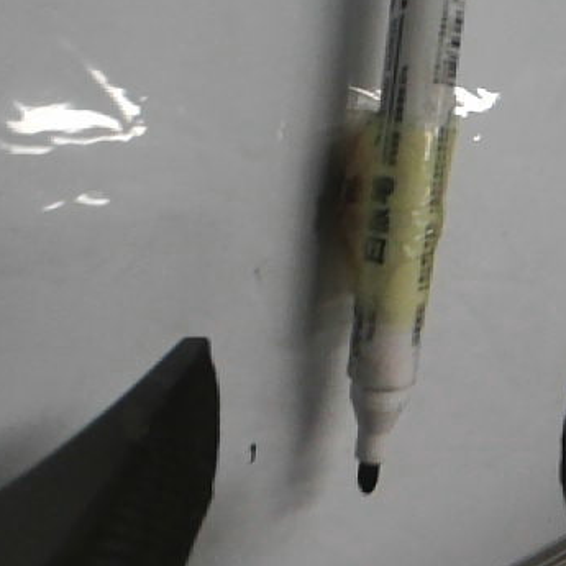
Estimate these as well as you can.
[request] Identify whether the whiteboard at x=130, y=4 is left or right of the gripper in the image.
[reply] Left.
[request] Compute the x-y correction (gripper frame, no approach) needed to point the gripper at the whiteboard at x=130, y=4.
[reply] 4.8 centimetres left, then 4.8 centimetres up.
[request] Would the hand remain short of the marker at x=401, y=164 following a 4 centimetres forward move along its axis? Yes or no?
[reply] Yes.
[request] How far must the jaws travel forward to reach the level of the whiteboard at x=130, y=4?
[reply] 5.4 centimetres.
